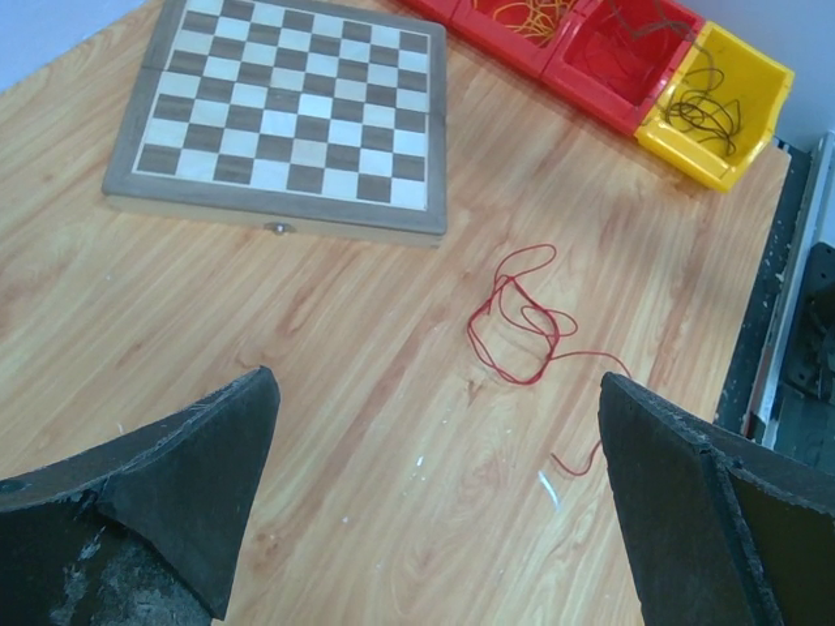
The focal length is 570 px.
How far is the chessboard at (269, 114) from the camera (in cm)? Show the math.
Actual size ≈ 28.8 cm
Edge pixels: (129, 102), (443, 129)
Size in the image = √((443 - 129)² + (129 - 102)²) = 315 px
Depth = focal length × actual size / size in the image = 570 × 28.8 / 315 = 52.1 cm
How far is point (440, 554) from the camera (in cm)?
41.1
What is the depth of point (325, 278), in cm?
49.1
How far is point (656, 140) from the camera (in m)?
0.61
